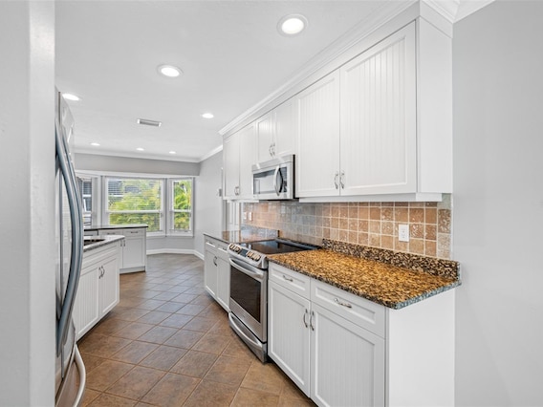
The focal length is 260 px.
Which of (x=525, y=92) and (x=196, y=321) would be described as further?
(x=196, y=321)

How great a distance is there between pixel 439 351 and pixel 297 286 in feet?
2.84

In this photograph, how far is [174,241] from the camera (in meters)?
6.74

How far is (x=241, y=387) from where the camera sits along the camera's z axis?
1913mm

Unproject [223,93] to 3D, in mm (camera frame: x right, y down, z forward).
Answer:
(-480, -1092, 2565)

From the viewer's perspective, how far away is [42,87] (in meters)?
0.64

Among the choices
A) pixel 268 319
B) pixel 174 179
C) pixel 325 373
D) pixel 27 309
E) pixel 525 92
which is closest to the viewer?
pixel 27 309

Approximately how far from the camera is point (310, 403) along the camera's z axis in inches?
68.8

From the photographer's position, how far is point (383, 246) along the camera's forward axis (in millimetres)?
1935

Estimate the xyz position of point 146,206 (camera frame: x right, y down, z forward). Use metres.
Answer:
(-3.12, 0.08, 6.46)

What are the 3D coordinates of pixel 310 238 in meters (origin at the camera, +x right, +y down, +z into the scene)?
(0.40, 0.36, 2.70)

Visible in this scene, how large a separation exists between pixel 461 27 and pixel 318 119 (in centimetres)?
97

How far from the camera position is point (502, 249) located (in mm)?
1373

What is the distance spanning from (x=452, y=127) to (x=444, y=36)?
1.69ft

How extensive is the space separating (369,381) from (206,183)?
5.40m

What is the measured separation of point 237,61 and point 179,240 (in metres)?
5.59

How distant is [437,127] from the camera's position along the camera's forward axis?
4.87 feet

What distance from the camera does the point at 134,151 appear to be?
5621mm

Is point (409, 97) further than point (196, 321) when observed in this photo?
No

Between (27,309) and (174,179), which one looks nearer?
(27,309)

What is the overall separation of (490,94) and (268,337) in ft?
7.21

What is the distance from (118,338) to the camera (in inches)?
102

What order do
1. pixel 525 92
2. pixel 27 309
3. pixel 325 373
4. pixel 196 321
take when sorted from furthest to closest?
pixel 196 321
pixel 325 373
pixel 525 92
pixel 27 309
